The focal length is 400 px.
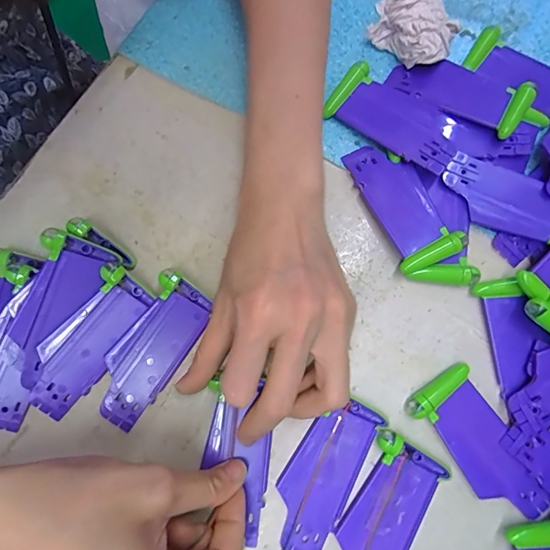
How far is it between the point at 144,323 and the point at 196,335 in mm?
32

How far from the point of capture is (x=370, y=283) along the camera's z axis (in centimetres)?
25.4

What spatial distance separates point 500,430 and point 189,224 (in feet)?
0.734

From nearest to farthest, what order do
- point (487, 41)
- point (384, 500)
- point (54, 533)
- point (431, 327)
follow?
point (54, 533), point (384, 500), point (431, 327), point (487, 41)

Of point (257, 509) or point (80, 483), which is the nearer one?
point (80, 483)

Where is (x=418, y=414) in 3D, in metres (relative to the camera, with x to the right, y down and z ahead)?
(0.083, 0.080, 0.230)

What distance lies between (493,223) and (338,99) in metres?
0.130

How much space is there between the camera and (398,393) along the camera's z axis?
24.1cm

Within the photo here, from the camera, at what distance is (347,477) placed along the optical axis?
0.746ft

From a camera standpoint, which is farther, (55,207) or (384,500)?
(55,207)

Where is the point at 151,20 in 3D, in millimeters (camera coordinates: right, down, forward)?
(-89, -184, 289)

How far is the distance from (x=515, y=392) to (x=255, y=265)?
0.168m

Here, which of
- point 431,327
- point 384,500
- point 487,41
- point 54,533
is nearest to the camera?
point 54,533

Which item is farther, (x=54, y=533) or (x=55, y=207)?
(x=55, y=207)

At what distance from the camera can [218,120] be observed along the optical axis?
0.274 meters

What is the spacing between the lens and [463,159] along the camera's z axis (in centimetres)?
25.2

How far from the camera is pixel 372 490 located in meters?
0.224

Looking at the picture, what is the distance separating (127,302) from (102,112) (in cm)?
13.6

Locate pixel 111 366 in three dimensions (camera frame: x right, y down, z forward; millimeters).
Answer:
(-96, 54, 236)

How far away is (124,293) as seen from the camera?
241 millimetres

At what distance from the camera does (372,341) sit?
0.812 ft

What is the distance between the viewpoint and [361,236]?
0.851 ft

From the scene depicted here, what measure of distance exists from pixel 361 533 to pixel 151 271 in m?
0.196
